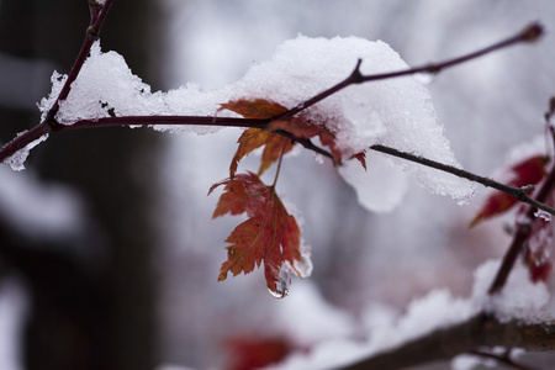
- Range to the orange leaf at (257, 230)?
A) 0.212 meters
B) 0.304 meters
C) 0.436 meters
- B
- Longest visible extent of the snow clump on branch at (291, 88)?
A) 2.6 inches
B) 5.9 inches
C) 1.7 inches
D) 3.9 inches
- B
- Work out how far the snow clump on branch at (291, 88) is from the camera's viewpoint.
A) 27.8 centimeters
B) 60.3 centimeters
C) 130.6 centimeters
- A
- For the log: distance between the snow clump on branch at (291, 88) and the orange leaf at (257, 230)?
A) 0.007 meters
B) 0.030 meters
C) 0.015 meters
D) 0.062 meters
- D
